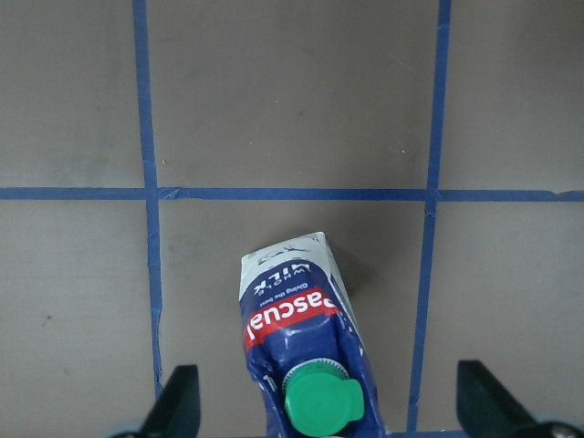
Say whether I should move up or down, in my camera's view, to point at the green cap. down
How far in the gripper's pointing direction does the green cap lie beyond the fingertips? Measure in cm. 2.4
